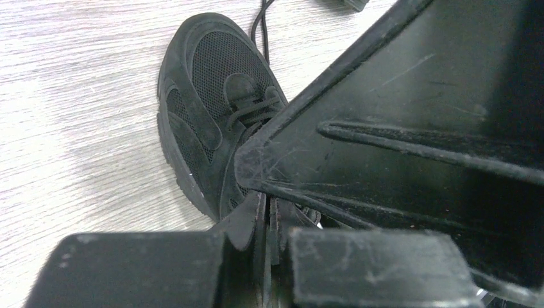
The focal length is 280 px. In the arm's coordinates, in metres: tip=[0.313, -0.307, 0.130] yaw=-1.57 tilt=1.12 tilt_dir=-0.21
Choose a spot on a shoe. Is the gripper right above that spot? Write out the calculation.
Shoe: at (205, 109)
Spot straight below the gripper: (266, 188)
Error right in the picture ≈ -0.026 m
Error up in the picture ≈ 0.059 m
Picture right, in the arm's axes = (cos(yaw), sin(yaw)) = (cos(-1.57), sin(-1.57)) = (0.001, -1.000)
Picture up, in the arm's axes = (-sin(yaw), cos(yaw)) = (1.000, 0.001)
Move = error right · picture right + error up · picture up = -0.026 · (0.001, -1.000) + 0.059 · (1.000, 0.001) = (0.059, 0.026) m
New position = tip + move = (0.313, -0.307) + (0.059, 0.026) = (0.372, -0.281) m
Length of the move = √(0.059² + 0.026²) = 0.064 m
Lined up (within 0.02 m)? 0.064 ≥ 0.02, so no
